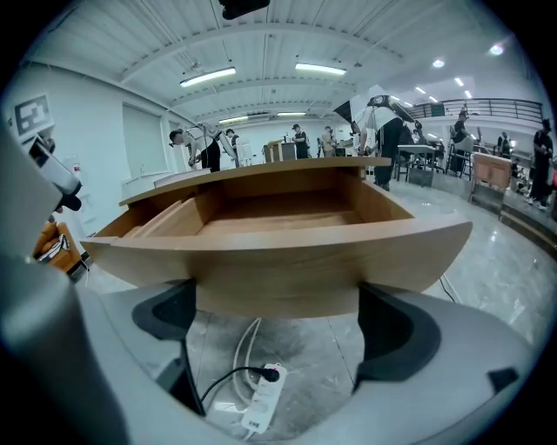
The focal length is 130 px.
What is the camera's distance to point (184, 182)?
0.730 ft

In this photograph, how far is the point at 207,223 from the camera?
10.75 inches

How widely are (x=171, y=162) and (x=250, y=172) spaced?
4330 millimetres

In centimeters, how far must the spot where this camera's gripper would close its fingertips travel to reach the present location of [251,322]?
38.5

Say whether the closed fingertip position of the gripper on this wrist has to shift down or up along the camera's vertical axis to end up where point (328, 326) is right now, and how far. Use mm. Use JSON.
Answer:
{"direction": "down", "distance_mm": 271}

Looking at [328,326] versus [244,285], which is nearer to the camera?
[244,285]

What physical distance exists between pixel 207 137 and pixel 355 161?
211.7cm

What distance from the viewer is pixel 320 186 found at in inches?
13.94

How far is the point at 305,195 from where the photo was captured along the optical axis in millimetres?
338

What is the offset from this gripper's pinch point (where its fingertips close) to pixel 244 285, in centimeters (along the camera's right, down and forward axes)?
(-2.0, 0.0, -0.8)

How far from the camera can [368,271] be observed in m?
0.10

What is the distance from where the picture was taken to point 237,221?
26.8 centimetres

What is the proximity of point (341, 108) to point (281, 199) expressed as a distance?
21.055 ft

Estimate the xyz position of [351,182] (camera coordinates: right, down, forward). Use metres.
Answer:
(0.151, -0.076, 0.241)

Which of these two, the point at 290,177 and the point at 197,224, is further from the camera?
the point at 290,177

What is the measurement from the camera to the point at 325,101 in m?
4.00

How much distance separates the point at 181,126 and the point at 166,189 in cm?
544.1

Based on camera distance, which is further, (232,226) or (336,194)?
(336,194)

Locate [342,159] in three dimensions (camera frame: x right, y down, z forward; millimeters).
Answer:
(102, -93, 181)

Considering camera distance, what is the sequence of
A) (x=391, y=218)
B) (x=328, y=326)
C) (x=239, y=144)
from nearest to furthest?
(x=391, y=218)
(x=328, y=326)
(x=239, y=144)

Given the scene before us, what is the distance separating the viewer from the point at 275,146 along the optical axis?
50.13 inches

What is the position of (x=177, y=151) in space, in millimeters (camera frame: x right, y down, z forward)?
(-3155, -2155, 3286)

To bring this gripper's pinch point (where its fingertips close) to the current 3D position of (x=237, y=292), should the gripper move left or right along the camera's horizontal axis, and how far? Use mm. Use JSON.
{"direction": "left", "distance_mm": 28}

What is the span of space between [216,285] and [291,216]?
18.5 cm

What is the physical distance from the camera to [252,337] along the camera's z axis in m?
0.31

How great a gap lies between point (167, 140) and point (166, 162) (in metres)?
0.67

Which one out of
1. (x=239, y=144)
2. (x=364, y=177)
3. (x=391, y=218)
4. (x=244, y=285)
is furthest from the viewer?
(x=239, y=144)
